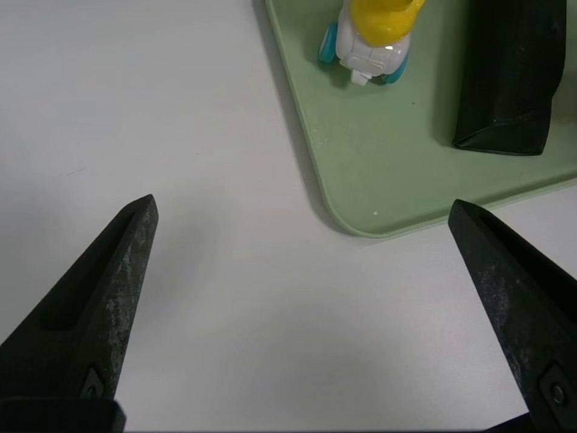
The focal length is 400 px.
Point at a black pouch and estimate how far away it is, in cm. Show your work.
Pixel: (515, 52)
Edges: (464, 68), (560, 80)
Size in the image = sqrt((560 - 464)^2 + (80 - 68)^2) = 97 px
True size: about 6.2 cm
Depth = focal length * true size / size in the image = 400 * 6.2 / 97 = 25.6 cm
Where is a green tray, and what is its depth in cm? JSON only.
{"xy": [392, 173], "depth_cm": 27.2}
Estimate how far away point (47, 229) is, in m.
0.24
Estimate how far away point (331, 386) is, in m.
0.25
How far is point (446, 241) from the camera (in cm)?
27.4
